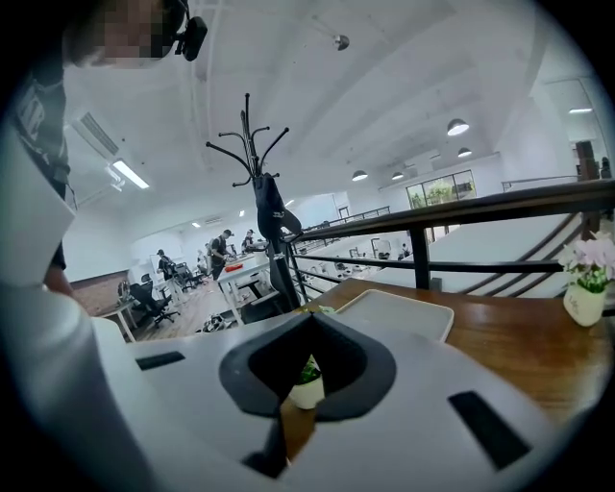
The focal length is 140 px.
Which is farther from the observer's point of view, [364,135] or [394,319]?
[364,135]

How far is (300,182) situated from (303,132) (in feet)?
4.783

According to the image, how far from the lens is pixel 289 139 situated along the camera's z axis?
334.2 cm

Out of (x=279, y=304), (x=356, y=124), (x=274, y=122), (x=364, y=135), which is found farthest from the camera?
(x=364, y=135)

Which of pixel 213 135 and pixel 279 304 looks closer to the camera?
pixel 279 304

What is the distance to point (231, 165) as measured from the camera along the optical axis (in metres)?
3.306

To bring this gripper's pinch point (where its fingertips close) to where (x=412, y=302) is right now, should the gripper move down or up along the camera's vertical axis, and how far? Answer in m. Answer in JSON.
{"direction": "down", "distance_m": 0.137}

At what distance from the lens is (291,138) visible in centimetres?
332.5

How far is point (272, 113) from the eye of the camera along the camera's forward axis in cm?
238.1

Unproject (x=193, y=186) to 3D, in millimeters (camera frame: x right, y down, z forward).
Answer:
(-3117, -1472, 3102)

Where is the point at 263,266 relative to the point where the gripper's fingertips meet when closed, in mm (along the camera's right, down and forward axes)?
(-637, 285, 1811)

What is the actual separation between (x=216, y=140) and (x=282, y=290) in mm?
3373

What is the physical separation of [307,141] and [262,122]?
4.676ft

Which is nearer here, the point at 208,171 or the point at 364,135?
the point at 208,171

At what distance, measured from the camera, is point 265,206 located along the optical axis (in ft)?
1.743

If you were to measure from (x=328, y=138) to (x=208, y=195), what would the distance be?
3.726 meters

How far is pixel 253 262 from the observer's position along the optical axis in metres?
2.166

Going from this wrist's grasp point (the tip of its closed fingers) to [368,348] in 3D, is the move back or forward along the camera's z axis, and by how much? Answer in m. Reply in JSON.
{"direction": "back", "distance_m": 0.049}

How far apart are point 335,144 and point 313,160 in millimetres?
854

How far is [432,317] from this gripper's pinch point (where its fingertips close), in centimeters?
40.8

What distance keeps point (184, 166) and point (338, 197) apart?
4.844 m

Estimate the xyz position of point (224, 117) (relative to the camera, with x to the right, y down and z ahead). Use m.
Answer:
(-1.616, -2.333, 1.968)

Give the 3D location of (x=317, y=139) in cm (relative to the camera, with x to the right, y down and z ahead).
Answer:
(19.4, -288.0, 357.8)

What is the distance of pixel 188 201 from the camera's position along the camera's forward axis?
10.501ft

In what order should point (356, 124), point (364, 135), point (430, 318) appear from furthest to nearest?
point (364, 135), point (356, 124), point (430, 318)

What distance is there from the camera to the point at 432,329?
260 mm

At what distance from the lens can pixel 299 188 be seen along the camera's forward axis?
4.337 m
